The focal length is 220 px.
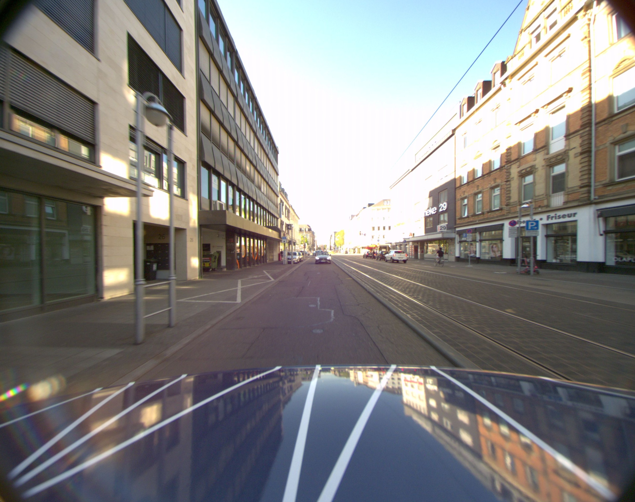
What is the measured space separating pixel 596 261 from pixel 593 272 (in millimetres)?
736

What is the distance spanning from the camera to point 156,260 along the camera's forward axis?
11474 millimetres

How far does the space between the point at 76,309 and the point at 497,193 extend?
28.9 m

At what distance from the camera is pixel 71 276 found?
23.0ft

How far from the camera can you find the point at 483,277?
504 inches

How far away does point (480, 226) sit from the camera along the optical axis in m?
22.9

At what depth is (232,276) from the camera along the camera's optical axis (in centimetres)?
1460

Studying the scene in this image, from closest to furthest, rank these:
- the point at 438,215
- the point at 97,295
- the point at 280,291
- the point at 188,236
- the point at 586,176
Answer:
1. the point at 97,295
2. the point at 280,291
3. the point at 188,236
4. the point at 586,176
5. the point at 438,215

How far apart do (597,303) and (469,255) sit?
71.1 feet

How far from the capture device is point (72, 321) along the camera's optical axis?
17.4 ft

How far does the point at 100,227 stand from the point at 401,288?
1024cm

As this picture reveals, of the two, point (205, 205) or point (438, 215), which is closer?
point (205, 205)

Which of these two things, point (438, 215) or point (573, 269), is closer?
point (573, 269)

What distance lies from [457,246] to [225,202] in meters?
26.1

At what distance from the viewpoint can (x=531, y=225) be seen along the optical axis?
1342cm

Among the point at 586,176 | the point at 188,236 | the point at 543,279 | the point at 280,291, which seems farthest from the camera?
the point at 586,176

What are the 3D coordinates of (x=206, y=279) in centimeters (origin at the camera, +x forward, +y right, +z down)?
(1269, -640, 150)

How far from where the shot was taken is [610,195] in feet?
41.5

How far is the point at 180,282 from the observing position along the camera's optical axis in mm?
10979

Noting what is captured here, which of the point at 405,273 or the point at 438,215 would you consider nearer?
the point at 405,273

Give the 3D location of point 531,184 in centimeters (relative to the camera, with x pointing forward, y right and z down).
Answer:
(1758, 1681, -539)

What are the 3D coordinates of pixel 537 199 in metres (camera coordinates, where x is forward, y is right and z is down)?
(16.74, 16.44, -4.05)

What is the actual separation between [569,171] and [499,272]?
7.83 metres
